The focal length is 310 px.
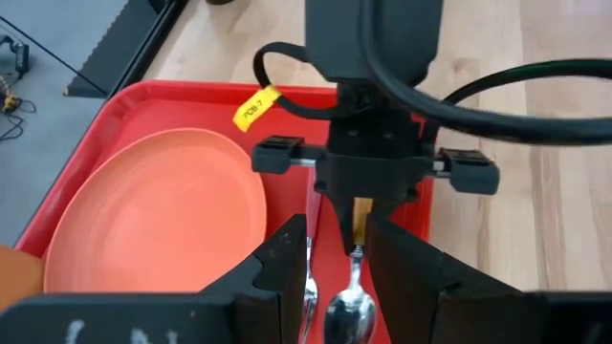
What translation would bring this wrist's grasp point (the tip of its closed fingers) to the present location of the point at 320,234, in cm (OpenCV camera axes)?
(0.2, 4.3, 21.0)

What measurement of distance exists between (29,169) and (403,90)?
2.357 m

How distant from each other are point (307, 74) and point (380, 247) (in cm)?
37.3

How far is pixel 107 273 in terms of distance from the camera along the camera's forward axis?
346mm

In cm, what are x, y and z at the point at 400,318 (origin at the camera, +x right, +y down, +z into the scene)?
(2.3, 3.6, 7.6)

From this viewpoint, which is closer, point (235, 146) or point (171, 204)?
point (235, 146)

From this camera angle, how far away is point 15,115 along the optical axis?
6.725ft

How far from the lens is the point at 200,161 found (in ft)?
1.226

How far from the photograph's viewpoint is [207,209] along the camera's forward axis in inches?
14.19

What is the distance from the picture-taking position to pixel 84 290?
33.1 centimetres

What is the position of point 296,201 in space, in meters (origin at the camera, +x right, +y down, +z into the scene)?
(-0.013, 0.029, 0.343)

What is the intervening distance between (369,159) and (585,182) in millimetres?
253

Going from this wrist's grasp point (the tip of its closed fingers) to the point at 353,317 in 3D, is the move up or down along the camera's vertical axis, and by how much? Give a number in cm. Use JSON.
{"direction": "down", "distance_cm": 10.1}

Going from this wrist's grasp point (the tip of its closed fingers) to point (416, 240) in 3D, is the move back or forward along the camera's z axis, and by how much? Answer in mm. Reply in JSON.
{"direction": "back", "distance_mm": 28}

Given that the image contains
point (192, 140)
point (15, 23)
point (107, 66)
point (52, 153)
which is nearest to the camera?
point (192, 140)

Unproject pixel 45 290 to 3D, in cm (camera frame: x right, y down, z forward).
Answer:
(-27.2, 12.0, 31.7)

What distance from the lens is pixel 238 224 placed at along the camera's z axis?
343 millimetres

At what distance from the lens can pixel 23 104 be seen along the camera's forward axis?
81.90 inches

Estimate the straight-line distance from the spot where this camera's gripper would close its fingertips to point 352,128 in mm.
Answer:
95

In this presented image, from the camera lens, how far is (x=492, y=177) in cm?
21.1

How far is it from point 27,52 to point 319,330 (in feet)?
10.332

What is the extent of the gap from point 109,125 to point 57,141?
72.83 inches

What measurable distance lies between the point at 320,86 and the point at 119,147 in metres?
0.298

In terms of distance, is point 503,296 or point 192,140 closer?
point 503,296

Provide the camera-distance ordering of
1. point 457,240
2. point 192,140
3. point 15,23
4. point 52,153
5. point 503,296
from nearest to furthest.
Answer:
1. point 503,296
2. point 457,240
3. point 192,140
4. point 52,153
5. point 15,23

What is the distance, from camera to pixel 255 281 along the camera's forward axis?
6.0cm

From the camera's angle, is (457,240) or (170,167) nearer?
(457,240)
